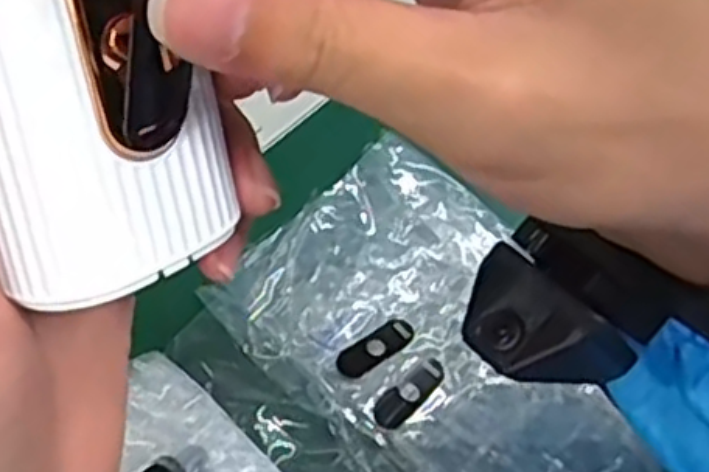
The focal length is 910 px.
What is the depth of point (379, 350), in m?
0.415
